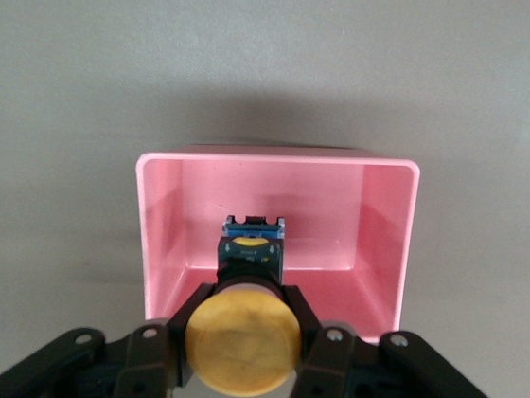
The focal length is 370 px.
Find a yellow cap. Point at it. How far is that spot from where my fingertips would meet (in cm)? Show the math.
Where the fingertips would meet: pixel (251, 305), depth ≈ 16.4 cm
Yellow cap: pixel (242, 334), depth ≈ 11.7 cm
Forward = object depth − fingertip depth = 11.7 − 16.4 = -4.7 cm
Right of the fingertips ≈ 0.0 cm
Down from the fingertips ≈ -0.8 cm
Straight-line distance = √(forward² + right² + down²) = √((-4.7)² + 0.0² + (-0.8)²) = 4.8 cm
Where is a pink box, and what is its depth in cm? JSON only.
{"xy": [345, 201], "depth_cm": 26.6}
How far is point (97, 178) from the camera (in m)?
0.253
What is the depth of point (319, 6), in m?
0.236
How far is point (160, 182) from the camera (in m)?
0.206
